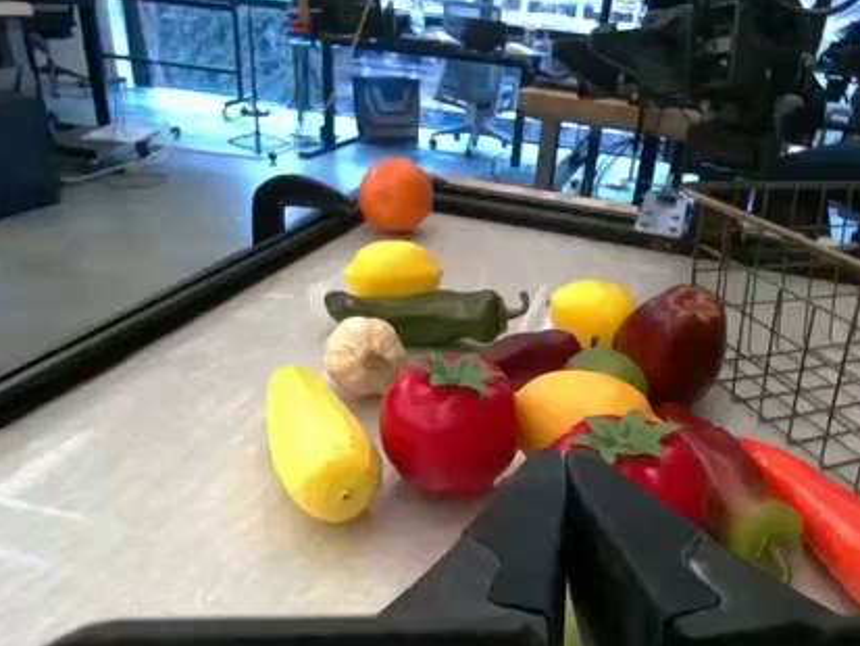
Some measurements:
Query: A tray lid slides in from the camera's right side. Which is hidden last: the red tomato at (448, 409) or the green lime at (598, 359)?
Result: the red tomato
Query: With y growing downward, would a filter keeping objects whose y is greater than the y of the lemon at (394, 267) keep the red tomato at (448, 409)?
Result: yes
Query: If this photo were mirrored left-to-right, would the lemon appear on the left or right of the green lime?
Result: right
Query: Which direction, right or left, do you sweep the lemon to get it farther from the gripper, as the camera sees it?
Result: left
